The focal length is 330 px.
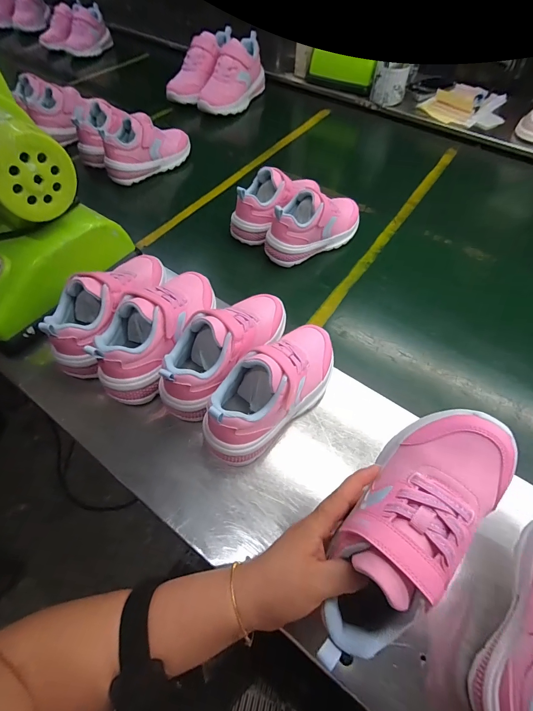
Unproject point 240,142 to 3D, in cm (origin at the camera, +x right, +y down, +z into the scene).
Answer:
(-7.4, -60.3, 94.5)

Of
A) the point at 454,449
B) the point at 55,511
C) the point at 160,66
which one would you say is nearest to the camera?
the point at 454,449

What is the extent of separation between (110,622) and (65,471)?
95.9 cm

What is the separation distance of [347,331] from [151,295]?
0.28 meters

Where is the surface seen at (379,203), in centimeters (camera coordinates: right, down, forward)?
(36.6, -49.4, 108.6)

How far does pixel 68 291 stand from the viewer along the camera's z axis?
394mm

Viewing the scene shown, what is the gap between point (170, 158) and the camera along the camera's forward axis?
720mm

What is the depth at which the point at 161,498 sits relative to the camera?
356mm

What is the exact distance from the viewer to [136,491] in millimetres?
361

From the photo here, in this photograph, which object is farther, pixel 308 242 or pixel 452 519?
pixel 308 242

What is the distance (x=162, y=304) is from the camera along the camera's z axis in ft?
1.25

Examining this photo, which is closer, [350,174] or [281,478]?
[281,478]

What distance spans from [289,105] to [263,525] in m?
1.14

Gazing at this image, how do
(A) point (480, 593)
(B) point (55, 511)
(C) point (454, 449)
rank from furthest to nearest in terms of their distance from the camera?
(B) point (55, 511) → (A) point (480, 593) → (C) point (454, 449)

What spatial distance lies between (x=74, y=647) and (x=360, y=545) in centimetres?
21.6

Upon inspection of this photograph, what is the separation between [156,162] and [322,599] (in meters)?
0.79

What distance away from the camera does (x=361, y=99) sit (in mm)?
889

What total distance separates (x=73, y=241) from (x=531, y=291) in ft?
2.38

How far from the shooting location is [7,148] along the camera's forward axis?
13.69 inches

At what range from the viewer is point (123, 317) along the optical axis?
38.7 cm

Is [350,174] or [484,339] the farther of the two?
[350,174]

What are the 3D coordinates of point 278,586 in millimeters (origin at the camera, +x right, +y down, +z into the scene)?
(9, 167, 242)

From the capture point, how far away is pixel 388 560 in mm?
214
